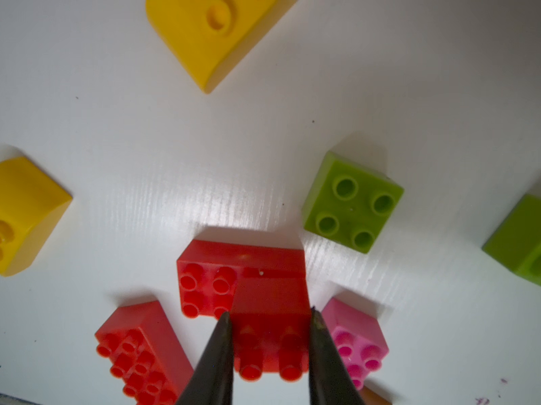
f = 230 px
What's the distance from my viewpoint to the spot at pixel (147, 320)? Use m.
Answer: 0.133 meters
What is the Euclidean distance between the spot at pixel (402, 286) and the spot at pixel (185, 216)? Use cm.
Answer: 12.5 centimeters
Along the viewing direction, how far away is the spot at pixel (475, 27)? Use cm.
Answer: 8.9 centimeters
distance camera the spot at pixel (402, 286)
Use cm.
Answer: 12.8 centimeters
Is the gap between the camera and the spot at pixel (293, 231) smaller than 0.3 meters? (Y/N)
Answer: Y
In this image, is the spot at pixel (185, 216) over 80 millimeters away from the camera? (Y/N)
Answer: Y
